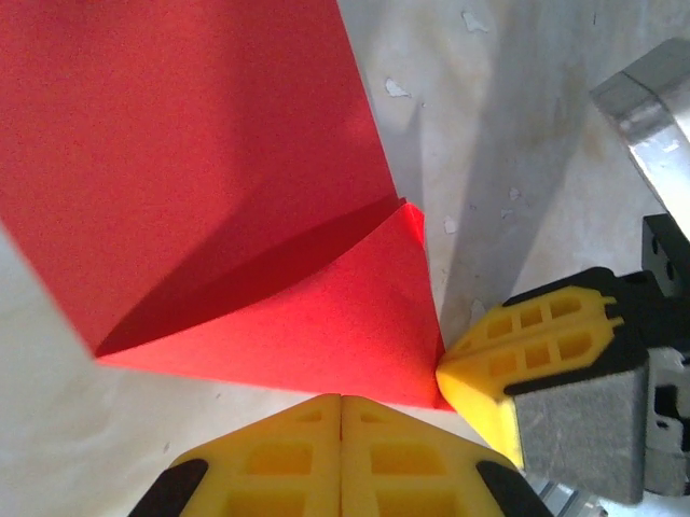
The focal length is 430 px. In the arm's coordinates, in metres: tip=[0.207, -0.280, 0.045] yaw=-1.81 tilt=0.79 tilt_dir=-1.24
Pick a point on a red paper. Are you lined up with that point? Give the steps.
Red paper: at (192, 162)
Where the gripper would land if lowered vertically: (272, 382)
Gap right in the picture ≈ -0.021 m
Gap up in the picture ≈ 0.057 m
Picture right, in the arm's axes = (cos(yaw), sin(yaw)) = (cos(-1.81), sin(-1.81)) = (-0.237, -0.972)
Picture up, in the arm's axes = (-sin(yaw), cos(yaw)) = (0.972, -0.237)
Move = gap right × picture right + gap up × picture up = -0.021 × (-0.237, -0.972) + 0.057 × (0.972, -0.237) = (0.060, 0.007) m
Target = tip + move = (0.207, -0.280) + (0.060, 0.007) = (0.267, -0.273) m
Distance to move = √(0.060² + 0.007²) = 0.060 m
Lined up (within 0.02 m)? 0.060 ≥ 0.02, so no
